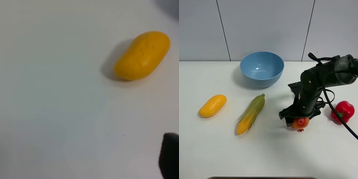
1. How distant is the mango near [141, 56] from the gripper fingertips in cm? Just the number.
30.6
